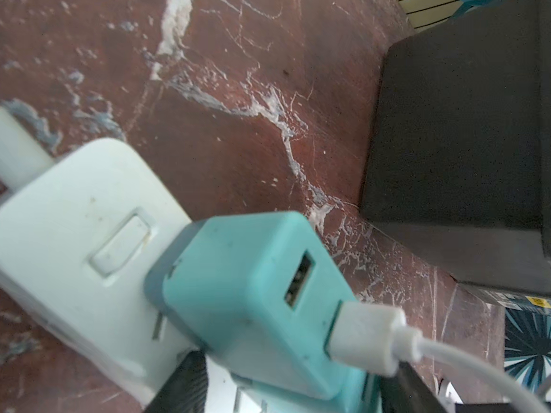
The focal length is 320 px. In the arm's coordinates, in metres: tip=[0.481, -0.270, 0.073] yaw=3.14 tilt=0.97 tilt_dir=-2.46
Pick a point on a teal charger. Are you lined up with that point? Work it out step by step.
Teal charger: pixel (244, 292)
Where the gripper would land if it went straight down: (290, 362)
Error right in the picture ≈ -0.031 m
Error up in the picture ≈ 0.027 m
Picture right, in the arm's axes = (cos(yaw), sin(yaw)) = (cos(3.14), sin(3.14)) = (-1.000, 0.002)
Picture up, in the arm's axes = (-sin(yaw), cos(yaw)) = (-0.002, -1.000)
Move = error right · picture right + error up · picture up = -0.031 · (-1.000, 0.002) + 0.027 · (-0.002, -1.000) = (0.031, -0.027) m
Target = tip + move = (0.481, -0.270) + (0.031, -0.027) = (0.512, -0.297) m
Distance to move = √(0.031² + (-0.027)²) = 0.041 m
Lined up (within 0.02 m)? 0.041 ≥ 0.02, so no
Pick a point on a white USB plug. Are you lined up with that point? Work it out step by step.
White USB plug: pixel (365, 334)
Where the gripper would land if it went straight down: (290, 362)
Error right in the picture ≈ -0.007 m (as if seen from straight overhead; perspective puts the point's pixel right of the landing spot)
Error up in the picture ≈ 0.016 m
Picture right, in the arm's axes = (cos(yaw), sin(yaw)) = (cos(3.14), sin(3.14)) = (-1.000, 0.002)
Picture up, in the arm's axes = (-sin(yaw), cos(yaw)) = (-0.002, -1.000)
Move = error right · picture right + error up · picture up = -0.007 · (-1.000, 0.002) + 0.016 · (-0.002, -1.000) = (0.007, -0.016) m
Target = tip + move = (0.481, -0.270) + (0.007, -0.016) = (0.488, -0.286) m
Distance to move = √(0.007² + (-0.016)²) = 0.017 m
Lined up (within 0.02 m)? 0.017 < 0.02, so yes
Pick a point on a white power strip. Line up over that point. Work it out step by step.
White power strip: pixel (67, 213)
Where the gripper would land if it went straight down: (290, 362)
Error right in the picture ≈ -0.053 m
Error up in the picture ≈ 0.042 m
Picture right, in the arm's axes = (cos(yaw), sin(yaw)) = (cos(3.14), sin(3.14)) = (-1.000, 0.002)
Picture up, in the arm's axes = (-sin(yaw), cos(yaw)) = (-0.002, -1.000)
Move = error right · picture right + error up · picture up = -0.053 · (-1.000, 0.002) + 0.042 · (-0.002, -1.000) = (0.053, -0.042) m
Target = tip + move = (0.481, -0.270) + (0.053, -0.042) = (0.534, -0.312) m
Distance to move = √(0.053² + (-0.042)²) = 0.068 m
Lined up already (within 0.02 m)? 0.068 ≥ 0.02, so no
